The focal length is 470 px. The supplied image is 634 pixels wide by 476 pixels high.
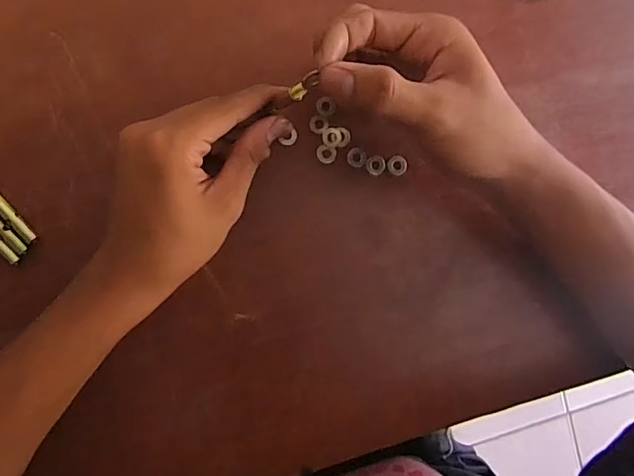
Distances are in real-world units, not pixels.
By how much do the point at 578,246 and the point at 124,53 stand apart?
0.316m

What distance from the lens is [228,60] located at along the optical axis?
1.030 feet

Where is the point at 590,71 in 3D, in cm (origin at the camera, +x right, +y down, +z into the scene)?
(20.6, -12.6, 36.6)

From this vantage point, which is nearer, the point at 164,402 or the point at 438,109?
the point at 438,109

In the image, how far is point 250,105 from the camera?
266 mm

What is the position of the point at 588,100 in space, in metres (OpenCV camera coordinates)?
(0.205, -0.104, 0.366)

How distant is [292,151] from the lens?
322mm

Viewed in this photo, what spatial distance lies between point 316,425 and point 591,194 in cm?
22.8

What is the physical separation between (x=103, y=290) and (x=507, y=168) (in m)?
0.234

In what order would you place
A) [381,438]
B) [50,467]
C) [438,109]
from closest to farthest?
[438,109] < [50,467] < [381,438]

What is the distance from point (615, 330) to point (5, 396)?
38.7 centimetres

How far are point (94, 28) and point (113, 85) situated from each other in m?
0.038

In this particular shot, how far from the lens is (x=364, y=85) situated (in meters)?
0.237

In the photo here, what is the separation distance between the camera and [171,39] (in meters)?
0.309

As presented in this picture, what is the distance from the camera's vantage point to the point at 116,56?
30.3 cm

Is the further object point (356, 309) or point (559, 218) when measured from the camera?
point (356, 309)

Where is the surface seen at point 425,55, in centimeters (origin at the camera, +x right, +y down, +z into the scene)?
(5.8, -9.8, 25.7)

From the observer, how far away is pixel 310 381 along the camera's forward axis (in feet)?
1.082

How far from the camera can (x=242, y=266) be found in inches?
12.52

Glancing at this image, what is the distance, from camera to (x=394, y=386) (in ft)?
1.109

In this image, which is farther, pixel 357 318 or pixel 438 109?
pixel 357 318

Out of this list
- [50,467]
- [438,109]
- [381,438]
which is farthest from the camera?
[381,438]

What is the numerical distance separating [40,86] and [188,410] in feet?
0.754
